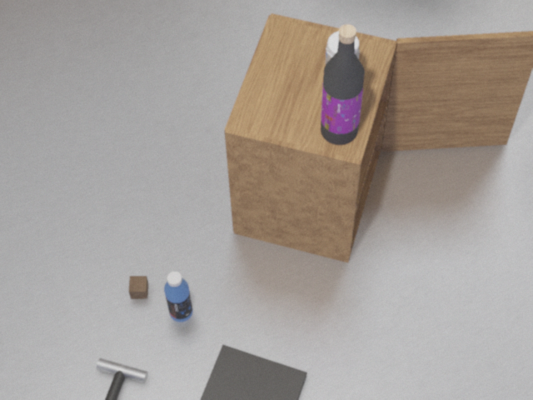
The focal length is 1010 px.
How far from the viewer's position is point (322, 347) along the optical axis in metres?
2.237

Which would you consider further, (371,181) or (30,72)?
(30,72)

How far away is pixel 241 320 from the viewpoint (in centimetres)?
227.2

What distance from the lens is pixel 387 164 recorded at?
2.481 meters

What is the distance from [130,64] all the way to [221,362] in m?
0.882

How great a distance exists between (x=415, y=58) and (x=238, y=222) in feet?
1.799

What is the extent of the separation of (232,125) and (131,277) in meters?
0.475

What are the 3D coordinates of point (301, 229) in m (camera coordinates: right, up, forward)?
(0.078, -0.067, 2.275)

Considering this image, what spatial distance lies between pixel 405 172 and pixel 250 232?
41.7cm

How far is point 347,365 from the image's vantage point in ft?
7.263

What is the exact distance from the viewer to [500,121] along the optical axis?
2.413 meters

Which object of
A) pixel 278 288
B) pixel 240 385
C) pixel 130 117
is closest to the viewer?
pixel 240 385

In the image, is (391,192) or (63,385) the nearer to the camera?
(63,385)

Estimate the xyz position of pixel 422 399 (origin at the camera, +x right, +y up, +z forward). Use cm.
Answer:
(33.5, -42.8, 217.1)

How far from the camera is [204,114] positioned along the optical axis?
256.6 cm

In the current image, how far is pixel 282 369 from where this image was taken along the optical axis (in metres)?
2.182

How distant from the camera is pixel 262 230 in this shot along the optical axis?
2.331 m
